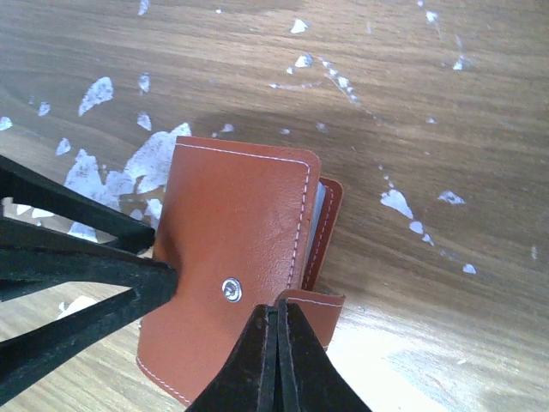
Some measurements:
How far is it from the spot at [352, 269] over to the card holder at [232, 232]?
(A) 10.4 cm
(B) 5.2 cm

B

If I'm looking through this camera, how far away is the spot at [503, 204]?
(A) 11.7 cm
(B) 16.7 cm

A

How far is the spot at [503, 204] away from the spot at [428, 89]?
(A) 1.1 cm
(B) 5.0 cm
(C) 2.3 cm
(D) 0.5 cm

B

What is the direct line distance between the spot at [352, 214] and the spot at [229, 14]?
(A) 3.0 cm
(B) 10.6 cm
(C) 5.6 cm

B

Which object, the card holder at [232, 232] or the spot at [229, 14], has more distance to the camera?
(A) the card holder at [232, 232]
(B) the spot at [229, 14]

B

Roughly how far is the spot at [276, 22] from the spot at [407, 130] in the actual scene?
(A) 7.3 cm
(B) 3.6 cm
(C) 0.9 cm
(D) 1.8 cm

A

